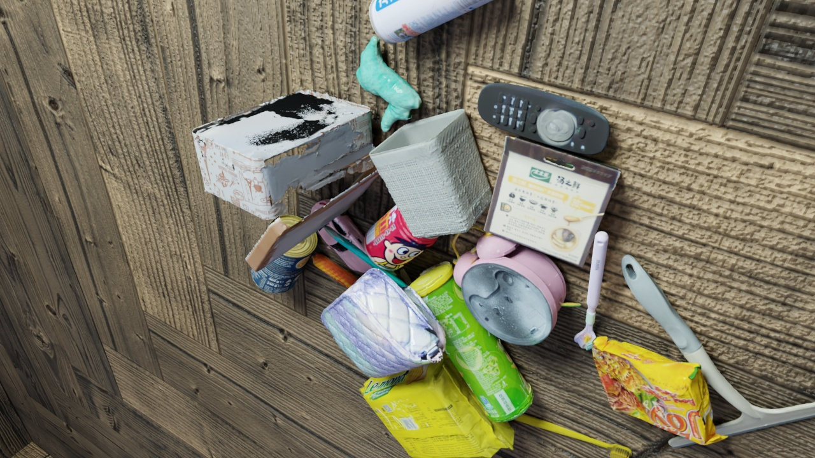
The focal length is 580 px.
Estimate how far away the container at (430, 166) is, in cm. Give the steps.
Edge pixels: (414, 121), (451, 234)
Actual size parallel to the image plane ≈ 13.3 cm
Size in pixels = √((451 - 414)² + (234 - 121)²) = 119 px
Depth = focal length × actual size / size in pixels = 580 × 13.3 / 119 = 64.8 cm
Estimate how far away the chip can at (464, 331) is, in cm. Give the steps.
Edge pixels: (424, 270), (518, 417)
Actual size parallel to the image plane ≈ 22.8 cm
Size in pixels = √((518 - 424)² + (417 - 270)²) = 174 px
Depth = focal length × actual size / size in pixels = 580 × 22.8 / 174 = 76.0 cm
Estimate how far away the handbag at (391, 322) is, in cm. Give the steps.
Edge pixels: (360, 277), (436, 363)
Actual size parallel to the image plane ≈ 14.9 cm
Size in pixels = √((436 - 360)² + (363 - 277)²) = 115 px
Depth = focal length × actual size / size in pixels = 580 × 14.9 / 115 = 75.1 cm
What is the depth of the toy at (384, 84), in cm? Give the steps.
Edge pixels: (361, 53), (408, 119)
Actual size parallel to the image plane ≈ 9.2 cm
Size in pixels = √((408 - 361)² + (119 - 53)²) = 81 px
Depth = focal length × actual size / size in pixels = 580 × 9.2 / 81 = 65.9 cm
